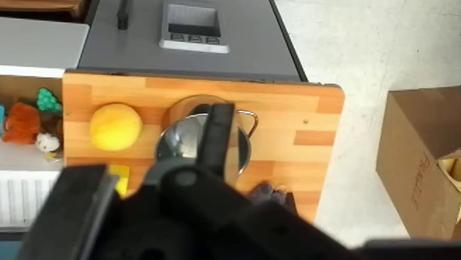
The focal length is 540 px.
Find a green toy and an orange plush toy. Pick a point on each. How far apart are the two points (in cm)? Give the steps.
Green toy: at (48, 104), depth ~ 79.2 cm
Orange plush toy: at (23, 121), depth ~ 77.4 cm
Difference across the image ~ 3.6 cm
Depth difference = 79.2 - 77.4 = 1.8 cm
Straight-line distance = sqrt(difference across the image**2 + depth difference**2) = sqrt(3.6**2 + 1.8**2) = 4.0 cm
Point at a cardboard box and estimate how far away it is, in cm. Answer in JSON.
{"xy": [439, 126], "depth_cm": 137.0}
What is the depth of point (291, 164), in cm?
83.9
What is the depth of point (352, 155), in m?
1.595
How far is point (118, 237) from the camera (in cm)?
10.7
